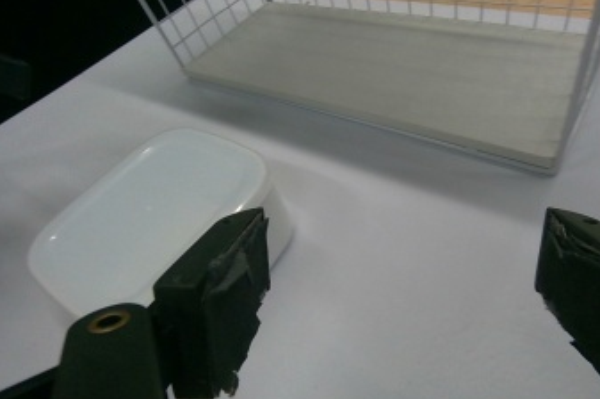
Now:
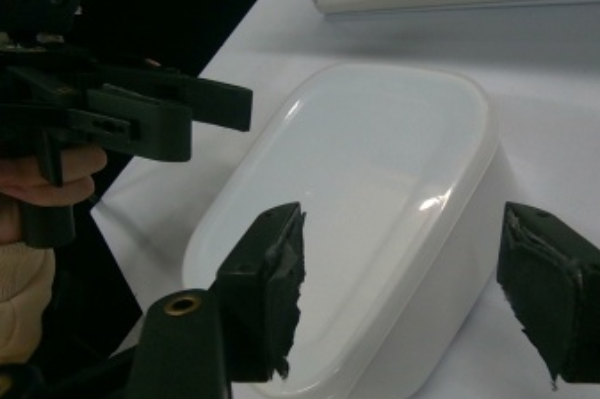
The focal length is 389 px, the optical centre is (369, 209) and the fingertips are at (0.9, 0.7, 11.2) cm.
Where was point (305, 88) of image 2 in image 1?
[156, 139]
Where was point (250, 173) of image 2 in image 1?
[104, 190]
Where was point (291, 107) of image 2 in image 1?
[144, 150]
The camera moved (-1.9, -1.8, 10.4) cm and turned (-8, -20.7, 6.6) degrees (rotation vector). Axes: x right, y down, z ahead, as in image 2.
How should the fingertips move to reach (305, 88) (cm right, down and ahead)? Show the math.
Match in image 1: (156, 139)
Lens distortion: small
Corrected for the turn = (156, 139) rotated by (8, 20.7, -6.6) degrees = (302, 108)
Parallax in y = 108 - 88 = 20 px
Pixels from centre = 108 - 209 = -101 px
Depth = (focal length * move down - pixels from centre * move ahead) / parallax = (389 * (-1.8) - (-101) * 10.4) / 20 = (-700.2 - (-1050.4)) / 20 = 350.2 / 20 = 17.5 cm
Right of the camera = (x - centre x) * depth / focal length = (305 - 369) * 17.5 / 389 = -2.9 cm
Down from the camera = (y - centre y) * depth / focal length = (88 - 209) * 17.5 / 389 = -5.4 cm
From the fingertips = (right, down, depth) - fingertips = (-2.9, -5.4, 17.5) - (0.9, 0.7, 11.2) = (-3.8, -6.1, 6.3) cm
Would closing now pinch that exact spot? no
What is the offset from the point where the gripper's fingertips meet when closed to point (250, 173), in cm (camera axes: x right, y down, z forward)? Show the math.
Match in image 1: (104, 190)
Lens distortion: small, but the shift is too small to rely on once the turn is undone
Depth by eye ≈ 17.7 cm
Right of the camera = (x - centre x) * depth / focal length = (250 - 369) * 17.7 / 389 = -5.4 cm
Down from the camera = (y - centre y) * depth / focal length = (173 - 209) * 17.7 / 389 = -1.6 cm
From the fingertips = (right, down, depth) - fingertips = (-5.4, -1.6, 17.7) - (0.9, 0.7, 11.2) = (-6.3, -2.3, 6.5) cm
Would closing now pinch that exact spot? no
